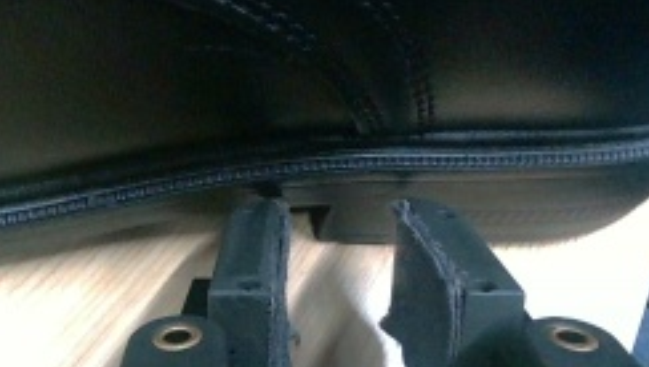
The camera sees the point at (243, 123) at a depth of eleven centimetres.
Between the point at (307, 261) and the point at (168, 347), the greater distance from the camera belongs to the point at (307, 261).
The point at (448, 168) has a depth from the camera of twelve centimetres.
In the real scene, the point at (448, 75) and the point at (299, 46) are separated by three centimetres, point to point.
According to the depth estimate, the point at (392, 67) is eleven centimetres from the camera.
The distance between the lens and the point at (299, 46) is ten centimetres.
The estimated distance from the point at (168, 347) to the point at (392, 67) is seven centimetres.
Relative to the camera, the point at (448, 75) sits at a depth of eleven centimetres.
